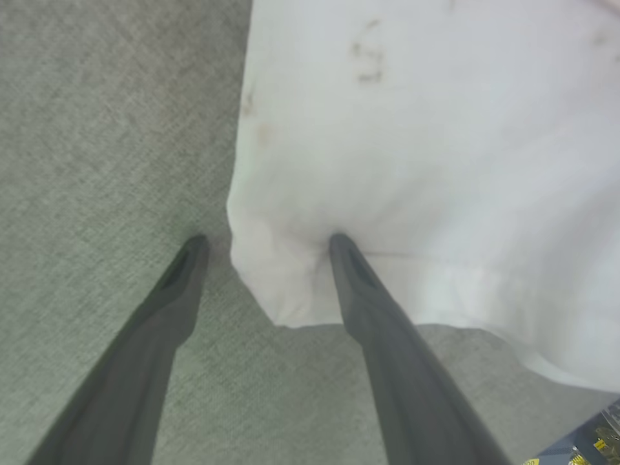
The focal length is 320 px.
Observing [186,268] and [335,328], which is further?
[335,328]

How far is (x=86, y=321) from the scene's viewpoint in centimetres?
9.2

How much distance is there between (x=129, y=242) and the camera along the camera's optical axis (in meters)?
0.08

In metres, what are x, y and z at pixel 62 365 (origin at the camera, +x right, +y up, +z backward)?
(-0.082, -0.045, -0.098)

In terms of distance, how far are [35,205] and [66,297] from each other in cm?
2.9

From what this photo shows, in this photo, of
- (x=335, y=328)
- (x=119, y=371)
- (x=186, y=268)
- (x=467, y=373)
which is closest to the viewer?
(x=119, y=371)

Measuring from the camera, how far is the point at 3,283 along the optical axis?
0.282ft

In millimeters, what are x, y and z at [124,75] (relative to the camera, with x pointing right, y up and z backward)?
(-44, 38, -70)

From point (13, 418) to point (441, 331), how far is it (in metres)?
0.16

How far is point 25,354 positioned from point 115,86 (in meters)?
0.09

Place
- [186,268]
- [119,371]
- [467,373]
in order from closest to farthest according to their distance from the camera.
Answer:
[119,371] → [186,268] → [467,373]

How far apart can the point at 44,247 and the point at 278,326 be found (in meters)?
0.07

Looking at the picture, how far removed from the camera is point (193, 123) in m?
0.07

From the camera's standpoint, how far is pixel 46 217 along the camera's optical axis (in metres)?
0.08

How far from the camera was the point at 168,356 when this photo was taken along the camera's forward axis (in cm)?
7.0

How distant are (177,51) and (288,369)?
0.10m

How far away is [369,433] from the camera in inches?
4.87

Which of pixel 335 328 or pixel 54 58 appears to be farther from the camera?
pixel 335 328

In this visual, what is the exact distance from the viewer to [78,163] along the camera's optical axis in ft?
0.25

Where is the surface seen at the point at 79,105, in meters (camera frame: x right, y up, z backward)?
(-0.057, 0.031, -0.071)

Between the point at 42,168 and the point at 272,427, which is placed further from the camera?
the point at 272,427

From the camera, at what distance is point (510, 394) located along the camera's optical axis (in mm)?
134
